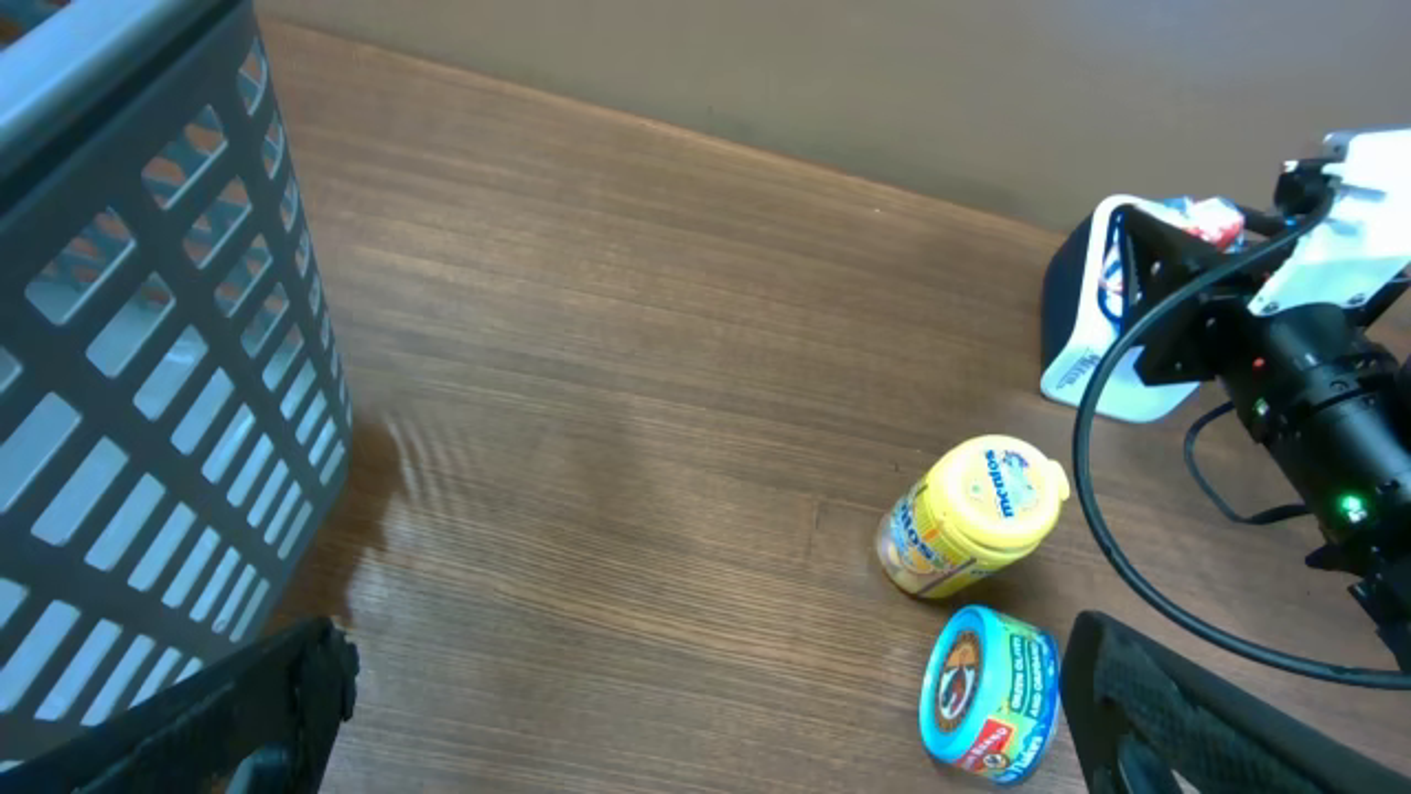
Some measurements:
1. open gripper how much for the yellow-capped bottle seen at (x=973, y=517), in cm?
5
